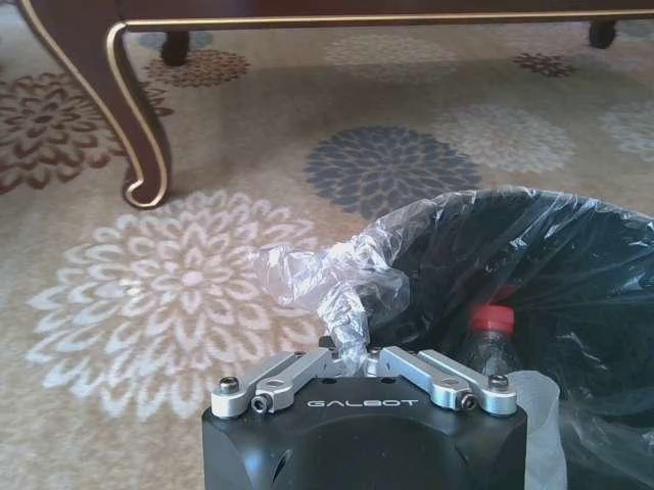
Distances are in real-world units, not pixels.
Work out how far the spot at (x=621, y=97) is from the spot at (x=42, y=132).
155.7 centimeters
Work out how far the spot at (x=194, y=245) is from the spot at (x=561, y=101).
109.3 centimeters
Work out how far the spot at (x=329, y=103) is from the spot at (x=9, y=85).
86.2 centimeters
How much distance separates the camera from the spot at (x=494, y=51)?
142.0 centimeters
Of the spot at (x=42, y=132) and the spot at (x=561, y=101), which is a longer way from the camera?
The spot at (x=561, y=101)
Is the spot at (x=9, y=85) nearer than 180 centimeters to the camera or not? Yes or no?
Yes
I'm trying to figure out if the spot at (x=194, y=245) or the spot at (x=329, y=103) is closer to the camera. Which?
The spot at (x=194, y=245)
Estimate how far from the lens the spot at (x=621, y=97) is.
118.4 centimeters
